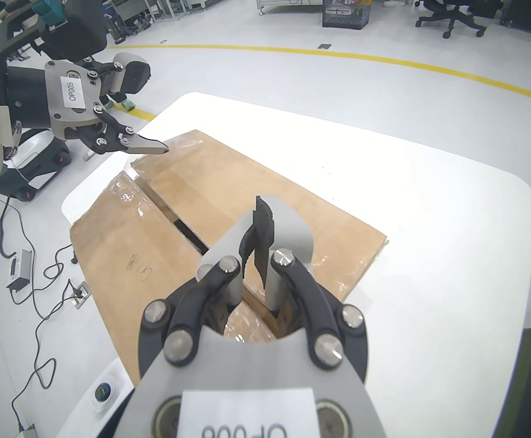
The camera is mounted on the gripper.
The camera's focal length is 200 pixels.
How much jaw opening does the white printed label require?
Approx. 1.8 centimetres
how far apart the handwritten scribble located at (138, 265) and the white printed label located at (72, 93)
Approx. 18.8 centimetres
